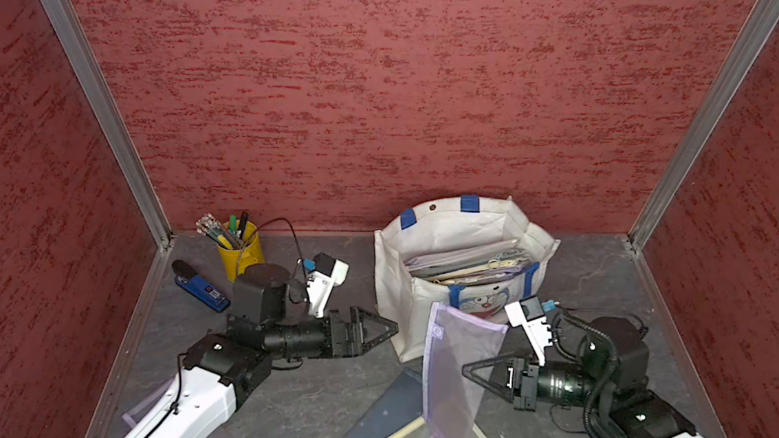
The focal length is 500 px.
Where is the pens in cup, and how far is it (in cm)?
(229, 235), 105.0 cm
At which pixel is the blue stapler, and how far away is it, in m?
(185, 276), 1.091 m
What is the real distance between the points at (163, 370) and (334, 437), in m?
0.38
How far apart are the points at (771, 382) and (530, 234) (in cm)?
47.8
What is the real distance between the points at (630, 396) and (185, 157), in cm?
97.5
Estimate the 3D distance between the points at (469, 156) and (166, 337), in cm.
75.2
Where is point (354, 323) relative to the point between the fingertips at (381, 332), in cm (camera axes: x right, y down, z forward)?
-3.5, -2.1, -9.2
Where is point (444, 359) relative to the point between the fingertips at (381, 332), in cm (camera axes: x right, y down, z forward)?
9.4, 4.0, 0.1
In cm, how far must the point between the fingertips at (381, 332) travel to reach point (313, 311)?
11.1
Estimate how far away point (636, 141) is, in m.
1.06
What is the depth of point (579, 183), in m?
1.15
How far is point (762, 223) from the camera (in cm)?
87.7
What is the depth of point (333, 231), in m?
1.26
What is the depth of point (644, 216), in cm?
120.0
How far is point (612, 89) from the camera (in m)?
0.96
